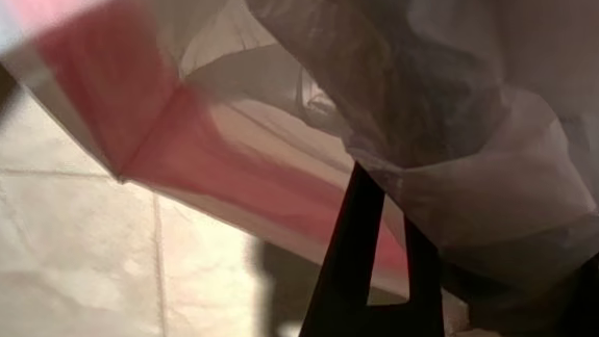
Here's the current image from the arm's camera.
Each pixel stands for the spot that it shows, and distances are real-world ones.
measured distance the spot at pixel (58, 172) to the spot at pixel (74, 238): 0.050 m.
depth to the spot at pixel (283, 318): 0.499 m.
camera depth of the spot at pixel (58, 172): 0.433 m.
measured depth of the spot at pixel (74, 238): 0.460 m.
